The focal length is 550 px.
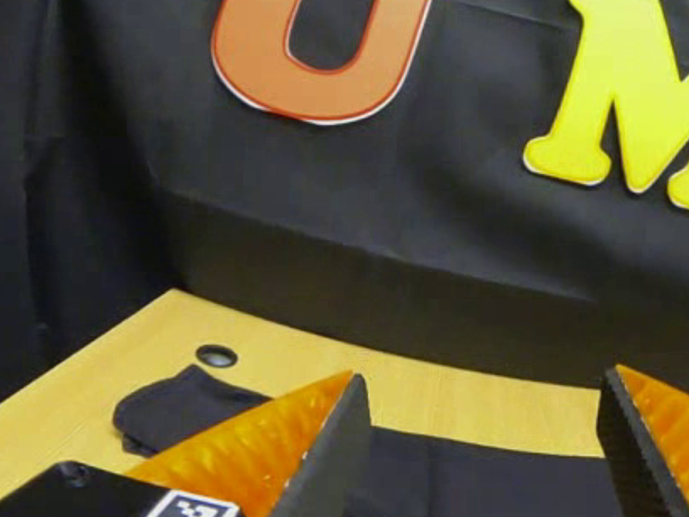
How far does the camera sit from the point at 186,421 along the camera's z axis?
20.04 inches

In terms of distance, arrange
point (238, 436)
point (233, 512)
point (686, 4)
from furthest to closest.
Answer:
point (686, 4) > point (238, 436) > point (233, 512)

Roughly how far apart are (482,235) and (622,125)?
234mm

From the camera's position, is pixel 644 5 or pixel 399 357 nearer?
pixel 644 5

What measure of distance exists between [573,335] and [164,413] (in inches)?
20.66

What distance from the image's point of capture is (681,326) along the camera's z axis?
64.4 centimetres

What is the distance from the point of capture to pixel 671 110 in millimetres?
540

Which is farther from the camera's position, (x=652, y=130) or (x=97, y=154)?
(x=97, y=154)

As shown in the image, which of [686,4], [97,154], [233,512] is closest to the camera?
[233,512]

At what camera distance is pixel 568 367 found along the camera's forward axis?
0.710 metres

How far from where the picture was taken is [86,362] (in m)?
0.577

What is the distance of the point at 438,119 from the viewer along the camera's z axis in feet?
2.013

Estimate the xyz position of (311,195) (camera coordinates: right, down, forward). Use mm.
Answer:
(-43, -89, 678)

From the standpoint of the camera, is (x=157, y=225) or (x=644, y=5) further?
(x=157, y=225)

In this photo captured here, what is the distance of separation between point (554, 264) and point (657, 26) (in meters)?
0.372

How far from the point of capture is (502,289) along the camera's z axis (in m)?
0.668

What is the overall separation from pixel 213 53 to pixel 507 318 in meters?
0.556

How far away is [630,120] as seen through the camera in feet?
1.826

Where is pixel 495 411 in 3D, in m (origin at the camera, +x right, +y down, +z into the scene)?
(0.179, 0.229, 0.650)

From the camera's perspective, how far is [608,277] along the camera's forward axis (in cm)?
63.2

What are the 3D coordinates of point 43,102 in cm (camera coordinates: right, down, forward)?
(-47.0, -22.3, 68.6)

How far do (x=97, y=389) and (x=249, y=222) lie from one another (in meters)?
0.321

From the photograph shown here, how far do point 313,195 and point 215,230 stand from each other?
160 mm
